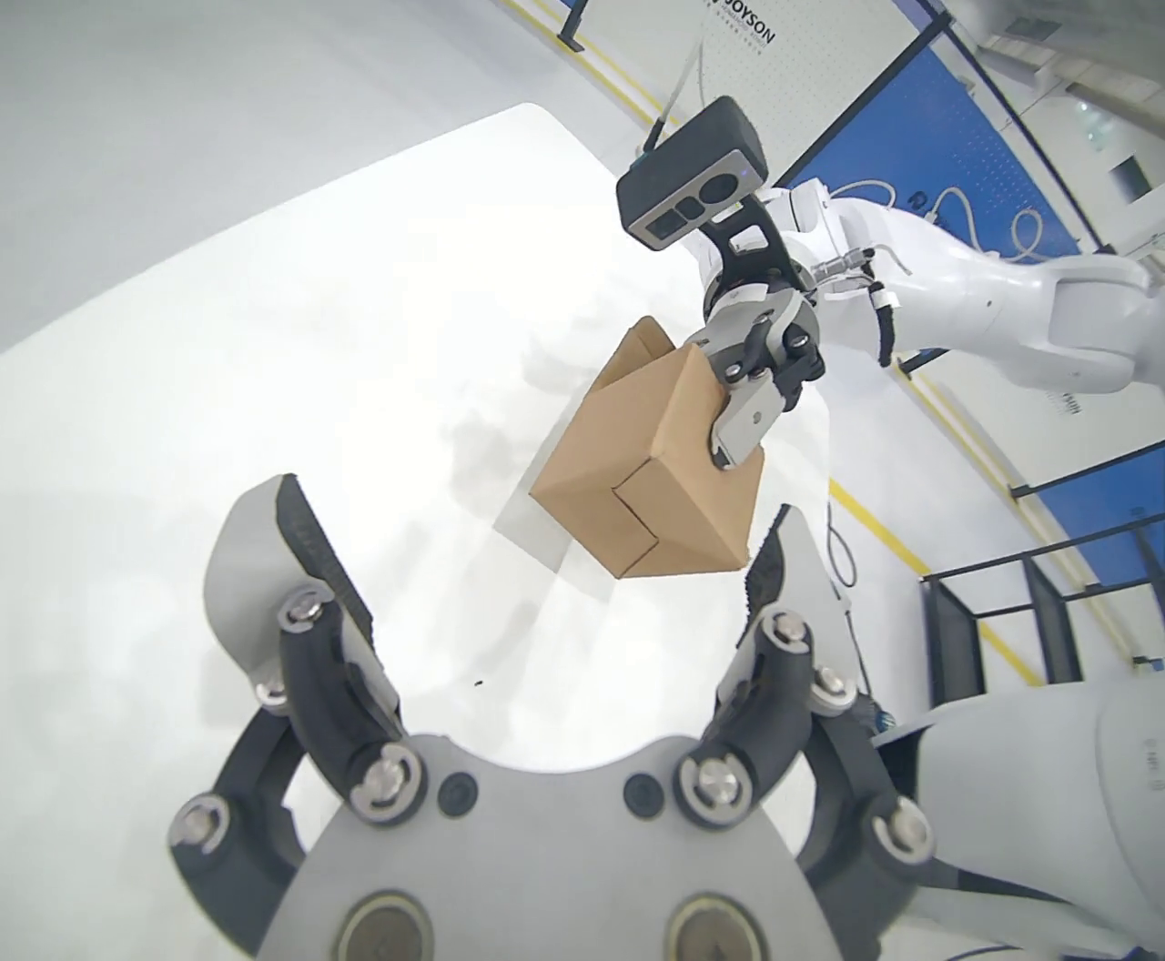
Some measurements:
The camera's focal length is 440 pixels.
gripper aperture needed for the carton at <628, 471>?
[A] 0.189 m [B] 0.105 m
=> B
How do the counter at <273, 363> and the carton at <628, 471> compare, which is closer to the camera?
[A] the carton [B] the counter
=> A
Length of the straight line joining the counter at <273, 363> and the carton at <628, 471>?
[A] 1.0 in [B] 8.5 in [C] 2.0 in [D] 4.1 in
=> B
